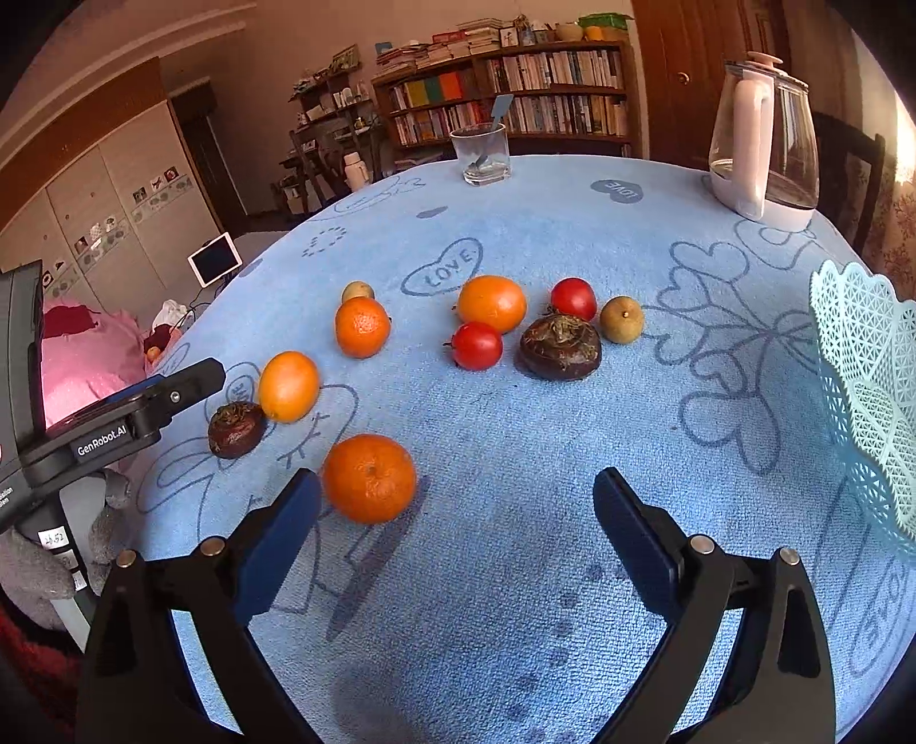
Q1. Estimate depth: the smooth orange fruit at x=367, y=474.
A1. 132 millimeters.

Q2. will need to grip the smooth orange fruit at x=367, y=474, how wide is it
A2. 39 millimeters.

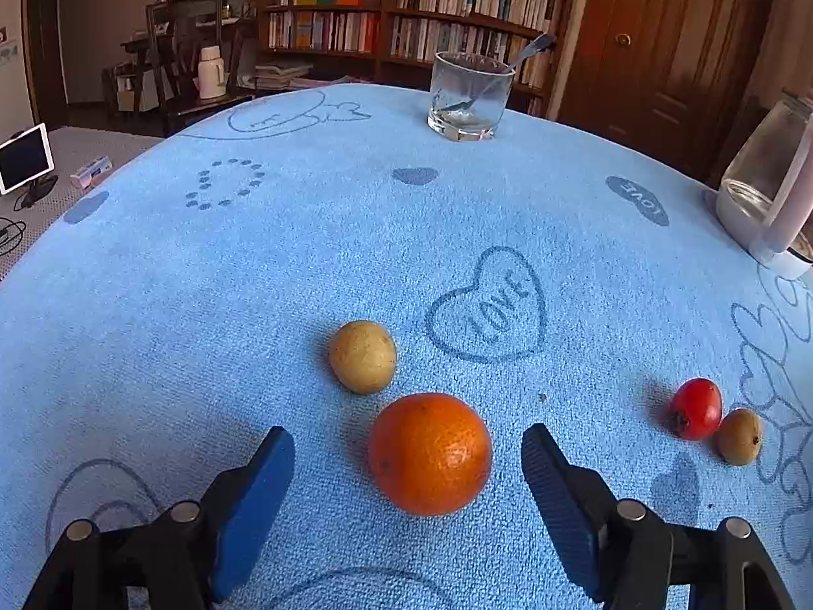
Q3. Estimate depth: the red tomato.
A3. 142 millimeters.

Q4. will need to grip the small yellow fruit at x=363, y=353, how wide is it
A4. 25 millimeters.

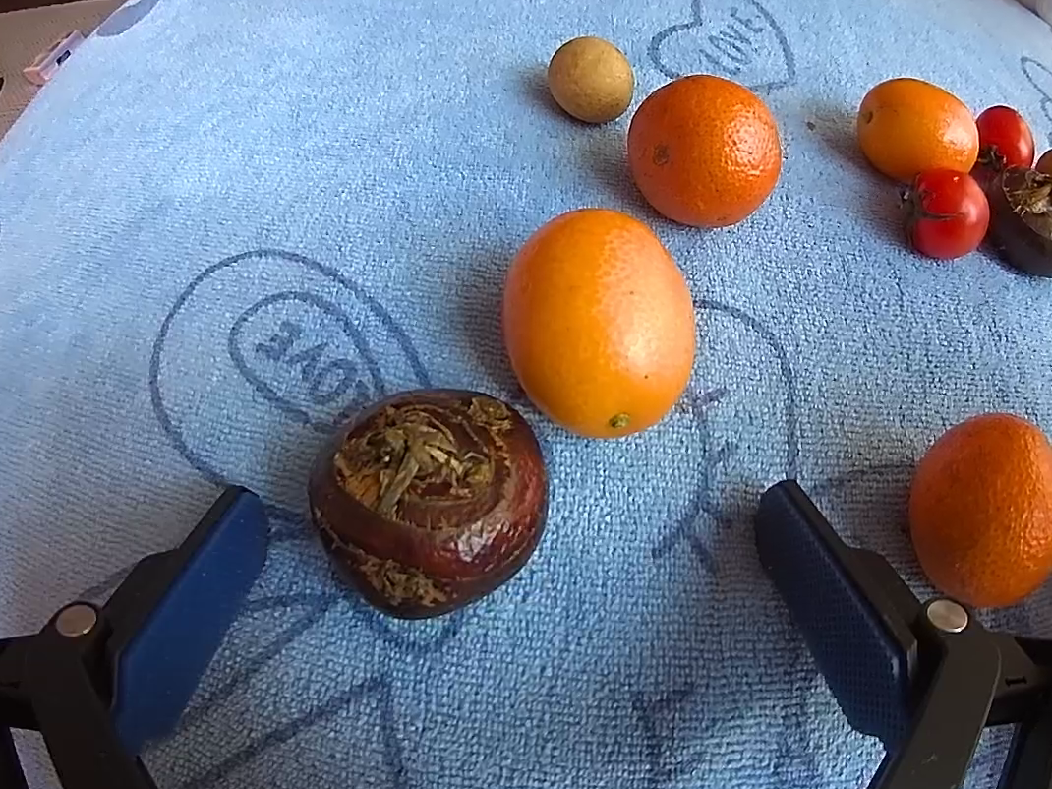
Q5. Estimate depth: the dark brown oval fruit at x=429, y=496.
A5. 90 millimeters.

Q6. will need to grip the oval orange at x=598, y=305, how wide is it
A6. 35 millimeters.

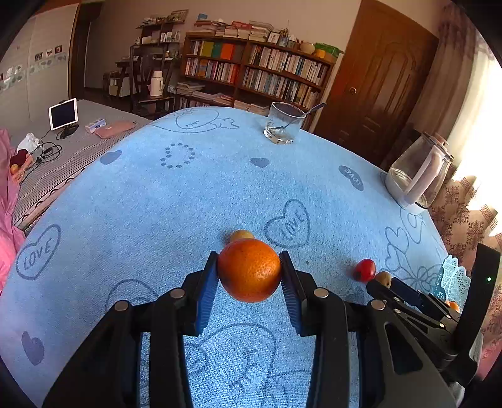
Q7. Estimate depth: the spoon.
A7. 309 millimeters.

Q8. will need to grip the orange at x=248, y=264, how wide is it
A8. 35 millimeters.

